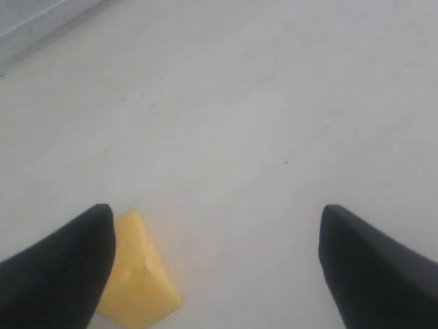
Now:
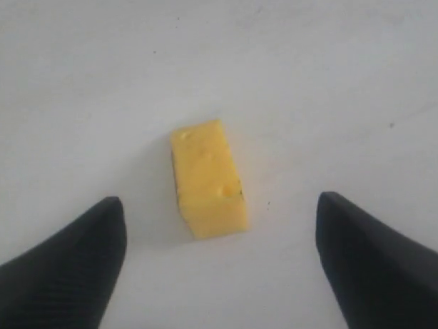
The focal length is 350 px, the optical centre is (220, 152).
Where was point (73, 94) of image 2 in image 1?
[7, 222]
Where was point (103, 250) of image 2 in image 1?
on the gripper
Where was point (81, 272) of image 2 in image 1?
on the gripper
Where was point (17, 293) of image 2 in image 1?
on the gripper
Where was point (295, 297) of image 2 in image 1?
out of view
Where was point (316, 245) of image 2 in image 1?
on the gripper
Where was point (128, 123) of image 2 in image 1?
hidden
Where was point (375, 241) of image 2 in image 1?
on the gripper
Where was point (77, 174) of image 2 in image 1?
hidden
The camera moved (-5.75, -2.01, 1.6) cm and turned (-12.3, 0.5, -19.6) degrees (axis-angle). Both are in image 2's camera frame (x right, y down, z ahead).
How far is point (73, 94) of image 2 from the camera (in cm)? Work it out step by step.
Match in image 1: (7, 222)
Lens distortion: small
Corrected for the turn = (7, 222) rotated by (12.3, -0.5, 19.6) degrees = (4, 71)
Parallax in x = 4 − 73 = -69 px
Pixels from centre = 4 − 220 = -216 px
Depth = (focal length × move right − pixels from centre × move ahead) / parallax = (350 × (-5.75) − (-216) × 1.6) / (-69) = (-2012.5 − (-345.6)) / (-69) = -1666.9 / (-69) = 24.2 cm
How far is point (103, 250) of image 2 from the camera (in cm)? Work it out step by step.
Match in image 1: it moves with the camera, so can't triangulate
Estimated depth ≈ 9.8 cm
